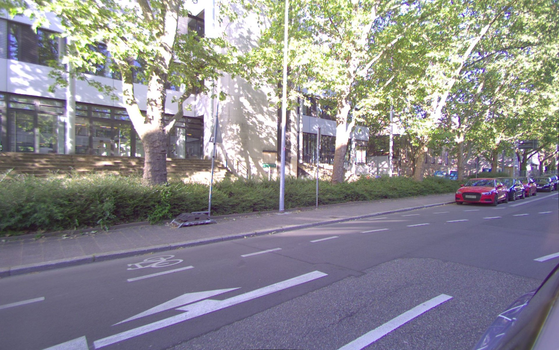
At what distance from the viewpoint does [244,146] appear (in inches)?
759

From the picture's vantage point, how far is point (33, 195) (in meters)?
5.99

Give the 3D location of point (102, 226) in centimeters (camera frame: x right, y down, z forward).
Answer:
(-419, 127, 700)

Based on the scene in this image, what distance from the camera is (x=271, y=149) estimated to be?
20.7 metres

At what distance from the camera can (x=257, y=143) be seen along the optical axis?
65.5 feet

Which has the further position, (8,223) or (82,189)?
(82,189)

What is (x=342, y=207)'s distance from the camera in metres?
12.2

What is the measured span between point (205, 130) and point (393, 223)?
1519 cm

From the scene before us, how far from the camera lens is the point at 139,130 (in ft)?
28.1

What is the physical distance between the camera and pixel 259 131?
2007 centimetres

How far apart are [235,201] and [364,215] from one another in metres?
4.76

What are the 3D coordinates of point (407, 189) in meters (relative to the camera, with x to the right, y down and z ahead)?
(7.99, 1.01, 17.48)

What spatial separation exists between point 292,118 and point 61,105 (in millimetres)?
14960

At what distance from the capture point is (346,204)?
1307 centimetres

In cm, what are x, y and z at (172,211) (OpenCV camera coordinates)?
(-296, 109, 828)

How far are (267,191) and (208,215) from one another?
120 inches

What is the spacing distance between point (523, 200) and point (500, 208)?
234 inches

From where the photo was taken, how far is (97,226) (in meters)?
7.05

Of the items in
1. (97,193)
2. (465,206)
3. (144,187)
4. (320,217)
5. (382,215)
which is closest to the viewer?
(97,193)

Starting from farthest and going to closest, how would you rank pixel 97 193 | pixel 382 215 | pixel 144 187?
pixel 382 215 → pixel 144 187 → pixel 97 193

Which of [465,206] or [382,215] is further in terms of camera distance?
[465,206]

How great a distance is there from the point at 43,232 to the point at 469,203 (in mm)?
17832

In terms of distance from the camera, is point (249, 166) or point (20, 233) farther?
point (249, 166)
